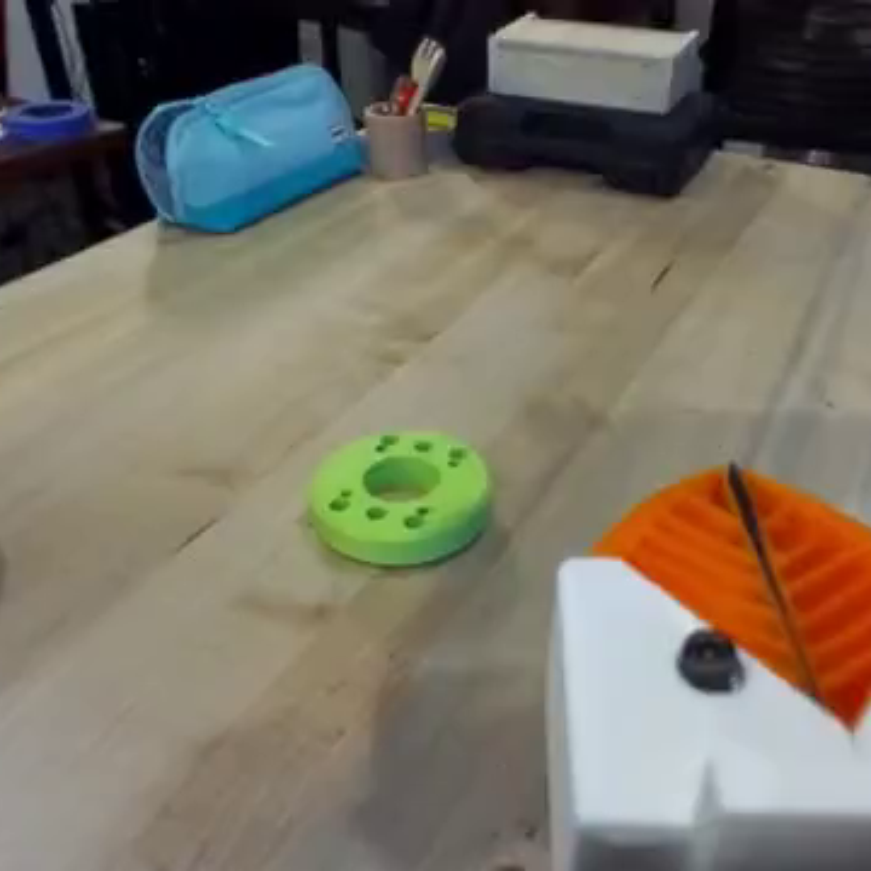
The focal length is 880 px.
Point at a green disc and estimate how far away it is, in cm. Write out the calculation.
Position in the image: (397, 487)
Edge pixels: (310, 498), (489, 498)
Size in pixels = 489 - 310 = 179 px
Physical size ≈ 8.5 cm
Depth = focal length * physical size / size in pixels = 880 * 8.5 / 179 = 41.8 cm
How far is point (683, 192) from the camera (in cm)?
83.1
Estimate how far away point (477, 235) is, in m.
0.73
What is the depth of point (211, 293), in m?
0.63
